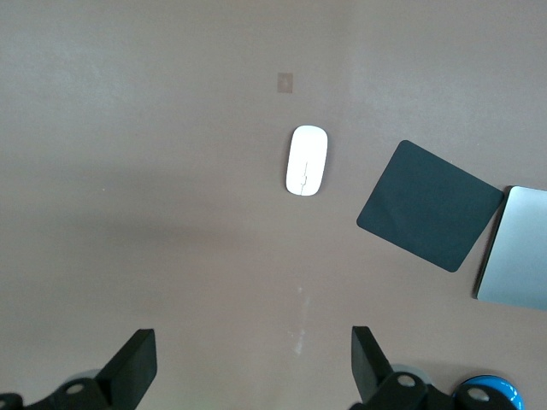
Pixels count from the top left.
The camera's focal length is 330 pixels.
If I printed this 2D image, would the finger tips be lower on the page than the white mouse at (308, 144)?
yes
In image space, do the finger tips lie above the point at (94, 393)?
yes
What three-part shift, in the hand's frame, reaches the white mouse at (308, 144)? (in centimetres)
right: 6.1, up: 13.1, forward: 37.1
